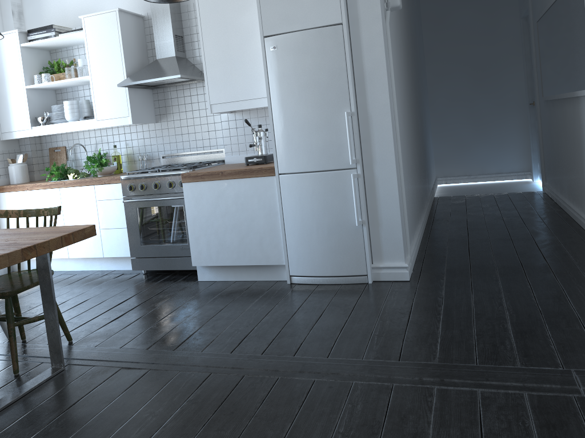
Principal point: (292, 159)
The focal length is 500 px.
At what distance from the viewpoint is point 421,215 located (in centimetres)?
507

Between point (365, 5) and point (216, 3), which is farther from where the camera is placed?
point (216, 3)

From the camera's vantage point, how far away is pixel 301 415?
6.53 feet

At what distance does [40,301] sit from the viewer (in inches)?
154

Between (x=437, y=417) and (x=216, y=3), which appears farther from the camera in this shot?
(x=216, y=3)

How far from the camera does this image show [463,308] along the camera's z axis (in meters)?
2.90

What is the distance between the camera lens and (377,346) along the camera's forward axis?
8.29 ft

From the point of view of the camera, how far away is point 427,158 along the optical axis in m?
6.56

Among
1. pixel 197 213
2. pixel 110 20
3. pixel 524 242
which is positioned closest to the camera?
pixel 197 213

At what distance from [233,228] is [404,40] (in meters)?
2.47

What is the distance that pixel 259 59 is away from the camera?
3961mm

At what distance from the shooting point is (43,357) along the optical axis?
283 cm

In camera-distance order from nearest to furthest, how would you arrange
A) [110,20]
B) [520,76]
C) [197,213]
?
1. [197,213]
2. [110,20]
3. [520,76]

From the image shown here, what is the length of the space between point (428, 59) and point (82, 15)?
5254 mm

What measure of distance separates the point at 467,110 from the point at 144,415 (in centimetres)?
685

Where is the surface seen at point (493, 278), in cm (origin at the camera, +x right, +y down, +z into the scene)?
(134, 80, 335)

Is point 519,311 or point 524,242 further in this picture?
point 524,242

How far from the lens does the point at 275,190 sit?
368cm

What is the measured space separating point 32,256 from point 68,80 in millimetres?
2768

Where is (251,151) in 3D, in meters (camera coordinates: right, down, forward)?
(-0.36, -0.06, 4.46)

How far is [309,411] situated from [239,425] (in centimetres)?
28

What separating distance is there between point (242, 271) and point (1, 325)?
1.63m

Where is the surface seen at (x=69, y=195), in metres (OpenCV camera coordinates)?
(-2.08, 0.34, 4.69)
